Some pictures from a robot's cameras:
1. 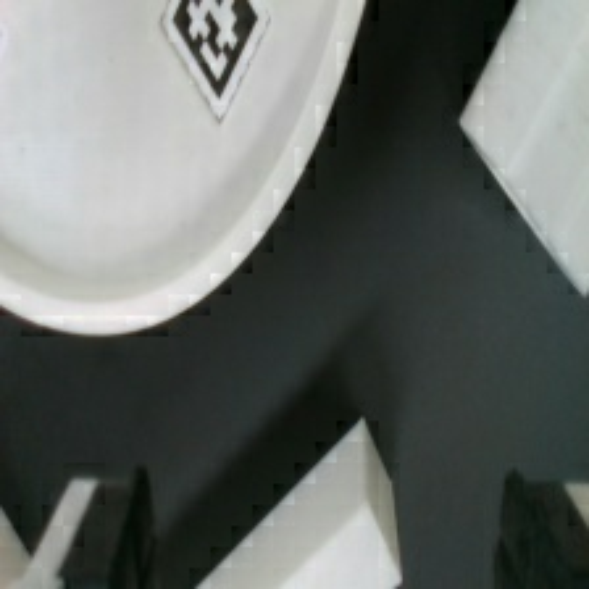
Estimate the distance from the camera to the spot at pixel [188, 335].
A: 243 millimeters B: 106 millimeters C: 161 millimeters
C

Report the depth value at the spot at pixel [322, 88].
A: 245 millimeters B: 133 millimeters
B

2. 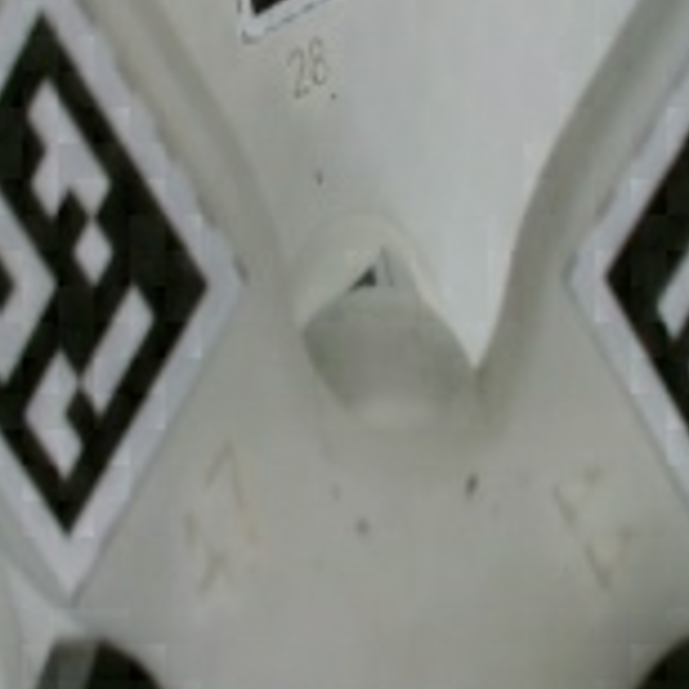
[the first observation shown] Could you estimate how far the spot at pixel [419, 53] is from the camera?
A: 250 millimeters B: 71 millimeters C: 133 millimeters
C

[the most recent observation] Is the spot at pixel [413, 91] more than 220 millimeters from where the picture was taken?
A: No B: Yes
A

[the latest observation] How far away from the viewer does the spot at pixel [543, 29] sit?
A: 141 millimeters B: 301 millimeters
A

